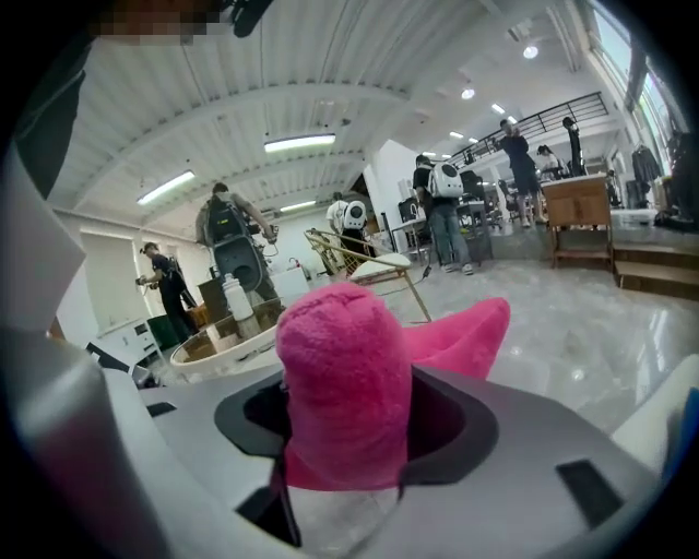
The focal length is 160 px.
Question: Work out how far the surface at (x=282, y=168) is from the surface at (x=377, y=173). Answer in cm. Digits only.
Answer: 215

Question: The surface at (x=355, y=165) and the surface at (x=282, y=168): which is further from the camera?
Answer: surface at (x=355, y=165)

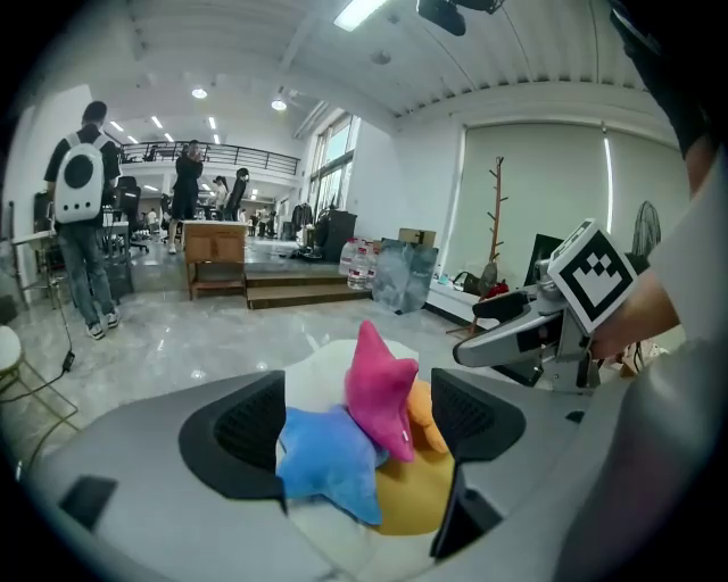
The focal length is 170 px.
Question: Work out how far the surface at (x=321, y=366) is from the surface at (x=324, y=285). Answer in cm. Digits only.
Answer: 165

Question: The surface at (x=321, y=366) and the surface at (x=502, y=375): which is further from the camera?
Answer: surface at (x=502, y=375)

